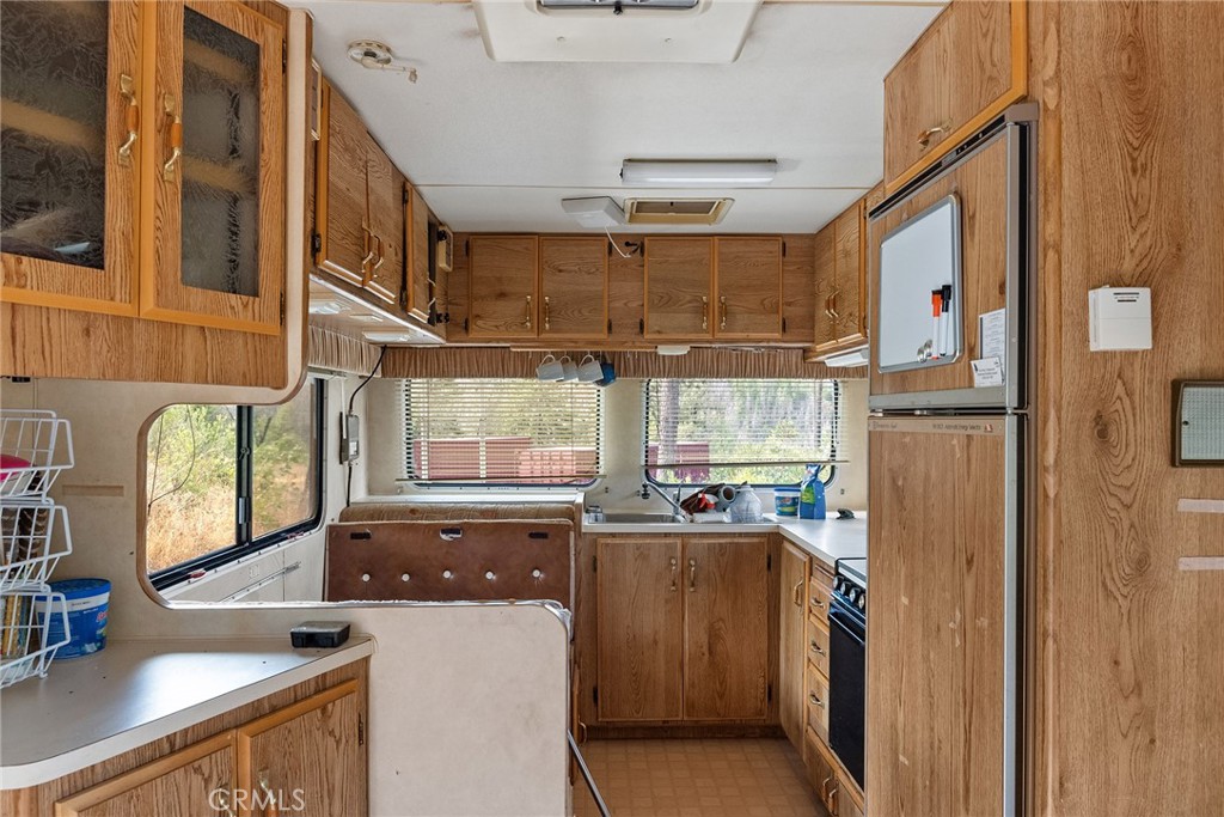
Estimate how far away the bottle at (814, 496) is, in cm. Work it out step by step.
Opposite edges: (812, 465), (812, 519)
True size ≈ 21.6 cm
Size in pixels = 519 − 465 = 54 px
Focal length ≈ 820 px
Depth = focal length × true size / size in pixels = 820 × 21.6 / 54 = 328.0 cm
